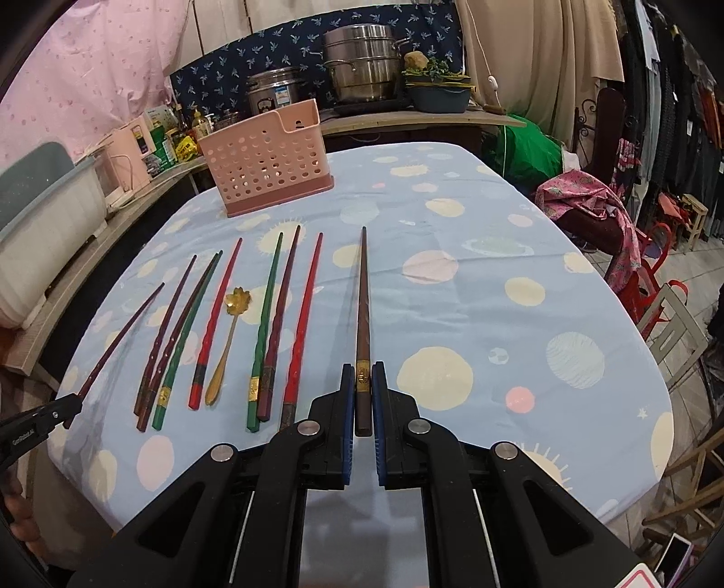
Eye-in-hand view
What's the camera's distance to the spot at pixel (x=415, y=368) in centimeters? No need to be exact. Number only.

18

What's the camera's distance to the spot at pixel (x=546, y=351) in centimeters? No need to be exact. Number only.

16

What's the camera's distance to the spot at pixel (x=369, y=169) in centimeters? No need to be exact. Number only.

44

